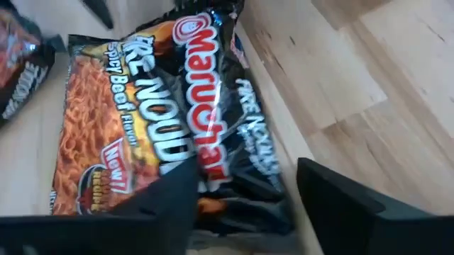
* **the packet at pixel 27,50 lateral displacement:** 0.17 meters left
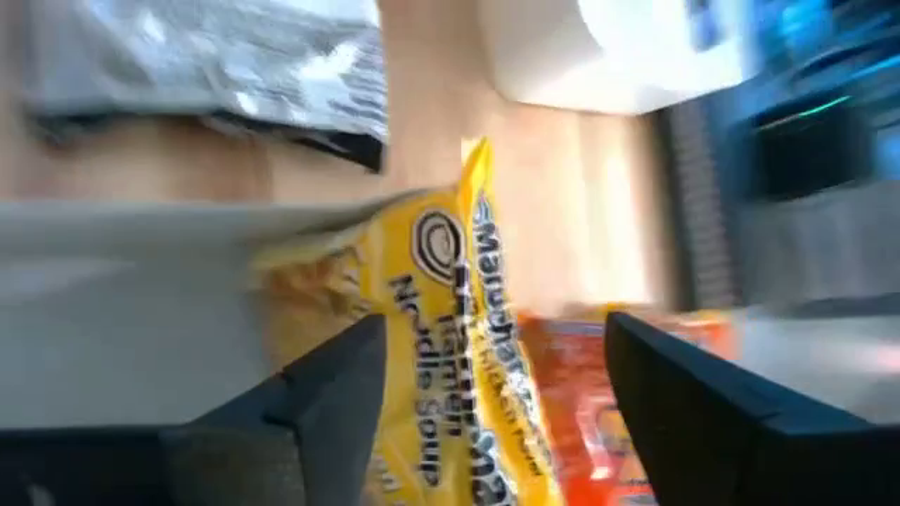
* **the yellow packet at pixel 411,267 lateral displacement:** 0.03 meters left
